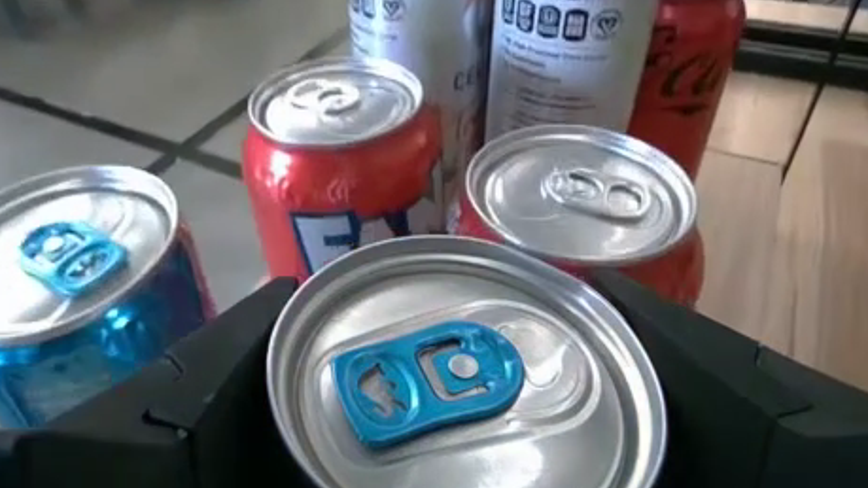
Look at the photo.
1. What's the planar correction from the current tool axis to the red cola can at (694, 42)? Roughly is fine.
12 cm right / 3 cm up
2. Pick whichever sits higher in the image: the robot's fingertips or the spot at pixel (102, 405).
The robot's fingertips
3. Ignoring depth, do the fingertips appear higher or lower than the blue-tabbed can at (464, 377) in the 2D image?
Higher
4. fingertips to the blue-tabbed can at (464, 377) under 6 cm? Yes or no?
Yes
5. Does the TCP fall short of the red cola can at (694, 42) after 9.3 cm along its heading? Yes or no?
Yes
